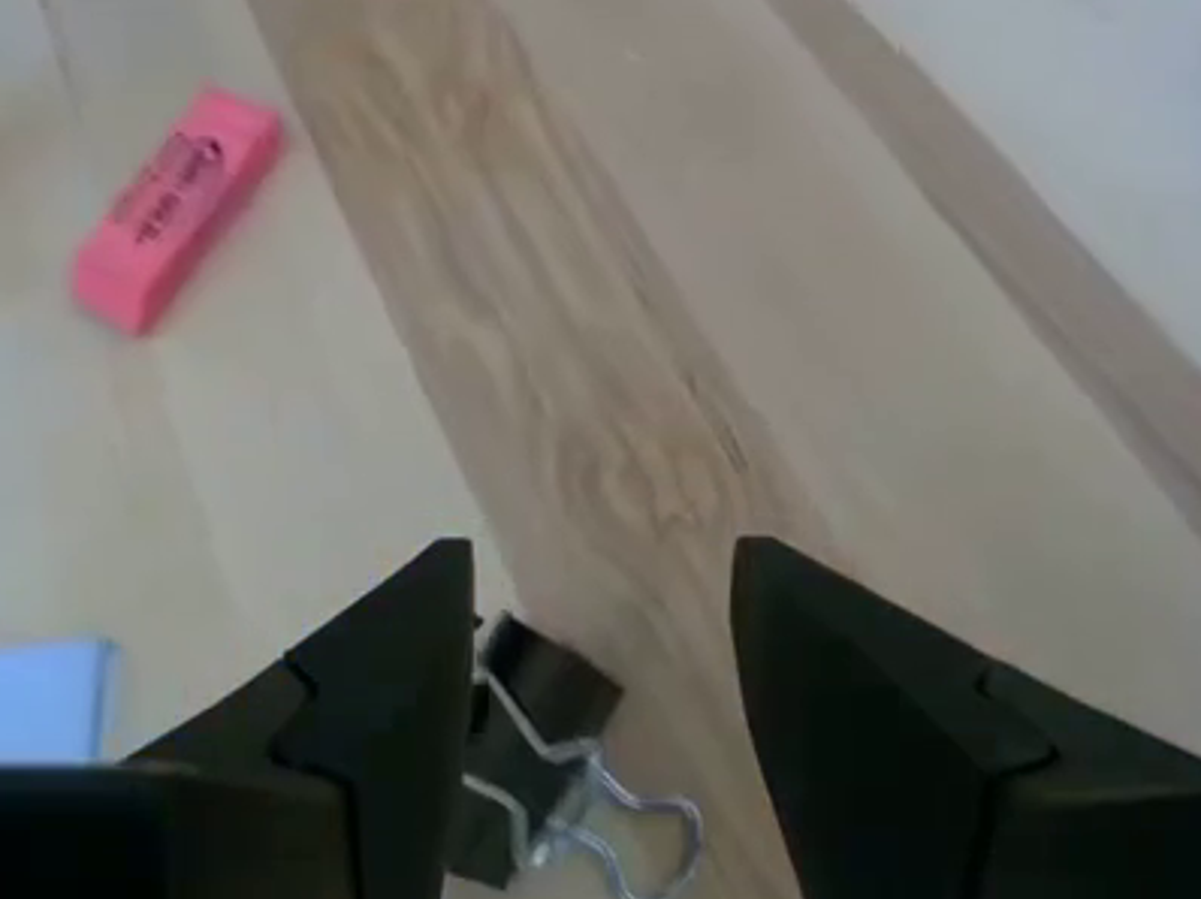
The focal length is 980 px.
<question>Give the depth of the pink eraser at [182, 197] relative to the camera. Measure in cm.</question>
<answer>Approx. 18.5 cm.</answer>
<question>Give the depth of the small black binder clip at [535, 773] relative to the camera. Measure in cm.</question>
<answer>Approx. 13.0 cm.</answer>
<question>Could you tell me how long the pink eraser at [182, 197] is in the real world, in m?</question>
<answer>Approx. 0.051 m.</answer>
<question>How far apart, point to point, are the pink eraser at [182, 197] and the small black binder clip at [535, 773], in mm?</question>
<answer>Approx. 124 mm.</answer>
